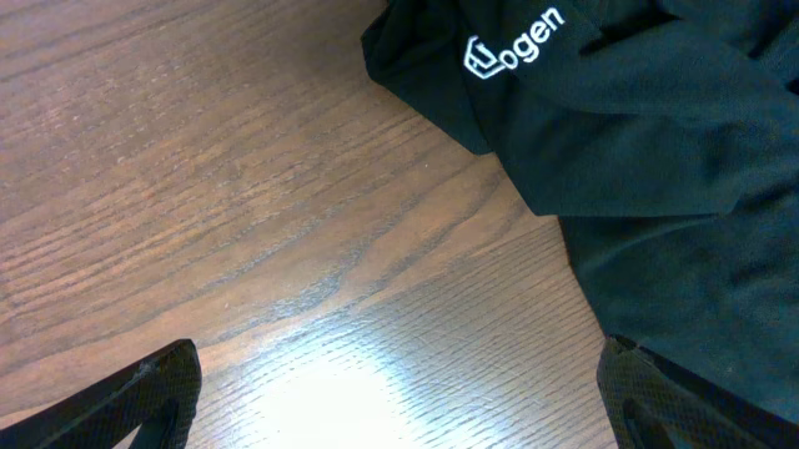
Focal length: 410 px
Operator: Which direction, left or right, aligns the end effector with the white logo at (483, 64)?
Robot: Right.
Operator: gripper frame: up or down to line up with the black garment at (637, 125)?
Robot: Up.
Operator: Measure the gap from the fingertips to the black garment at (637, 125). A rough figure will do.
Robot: About 19 cm.
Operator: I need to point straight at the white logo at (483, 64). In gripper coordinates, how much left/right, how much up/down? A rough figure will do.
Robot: 4 cm right and 6 cm up.
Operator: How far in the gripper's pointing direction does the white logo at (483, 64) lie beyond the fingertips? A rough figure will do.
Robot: About 14 cm.
